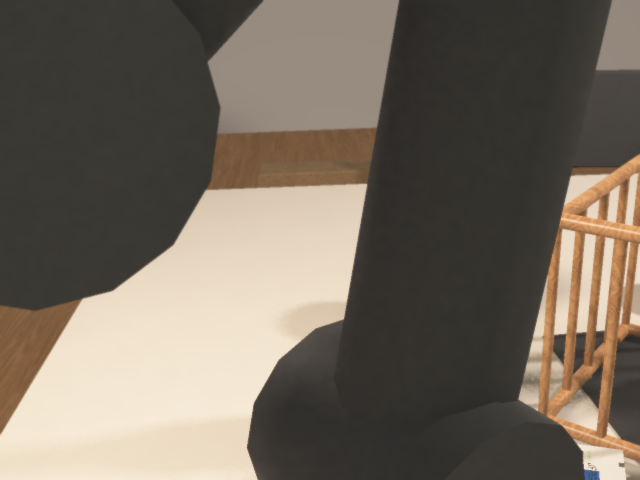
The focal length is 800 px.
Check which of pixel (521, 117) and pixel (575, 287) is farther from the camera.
Pixel (575, 287)
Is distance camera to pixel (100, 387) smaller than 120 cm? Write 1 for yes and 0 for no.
1
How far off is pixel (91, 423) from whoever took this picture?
65.3 cm
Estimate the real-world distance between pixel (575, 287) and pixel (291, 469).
39.0 cm
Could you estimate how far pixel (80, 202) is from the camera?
19.0 cm
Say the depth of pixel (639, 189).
70.1 cm
